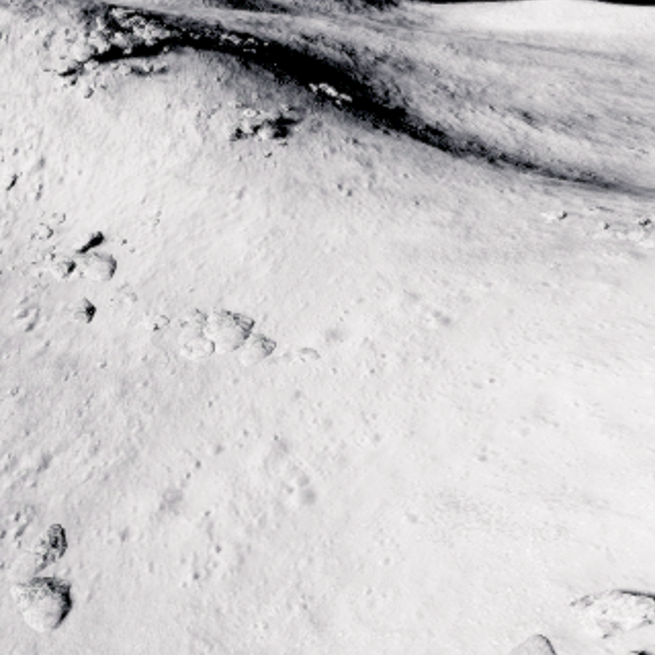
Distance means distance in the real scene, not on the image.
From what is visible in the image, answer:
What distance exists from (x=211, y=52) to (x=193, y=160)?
14.6 metres

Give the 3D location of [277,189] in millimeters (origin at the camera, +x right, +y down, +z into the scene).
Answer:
(-2732, -7470, 34144)

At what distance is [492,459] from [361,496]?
320 cm

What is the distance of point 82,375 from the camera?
24.3 meters

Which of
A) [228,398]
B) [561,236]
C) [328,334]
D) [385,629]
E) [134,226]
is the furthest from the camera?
[134,226]

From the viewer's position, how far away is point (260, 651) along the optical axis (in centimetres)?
1362

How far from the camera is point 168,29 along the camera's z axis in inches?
1793

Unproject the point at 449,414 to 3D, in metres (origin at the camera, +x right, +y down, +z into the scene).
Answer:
(3.14, 2.14, 18.28)

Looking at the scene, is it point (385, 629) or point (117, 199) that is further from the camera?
point (117, 199)

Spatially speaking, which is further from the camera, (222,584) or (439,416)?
(439,416)

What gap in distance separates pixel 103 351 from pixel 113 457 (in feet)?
21.0

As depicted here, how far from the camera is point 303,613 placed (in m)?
14.2

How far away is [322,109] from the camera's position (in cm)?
4354

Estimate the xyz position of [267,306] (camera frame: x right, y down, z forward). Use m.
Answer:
(-2.48, -0.99, 26.26)

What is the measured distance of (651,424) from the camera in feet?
50.6

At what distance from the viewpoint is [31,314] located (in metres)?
27.8

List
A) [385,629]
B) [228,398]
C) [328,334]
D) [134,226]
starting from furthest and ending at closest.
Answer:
1. [134,226]
2. [328,334]
3. [228,398]
4. [385,629]

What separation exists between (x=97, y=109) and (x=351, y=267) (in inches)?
858

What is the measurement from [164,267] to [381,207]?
10841 mm

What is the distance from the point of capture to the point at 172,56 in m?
43.3

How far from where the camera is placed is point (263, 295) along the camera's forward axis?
26.9m

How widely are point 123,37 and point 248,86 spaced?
9.62m

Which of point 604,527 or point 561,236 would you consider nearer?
point 604,527
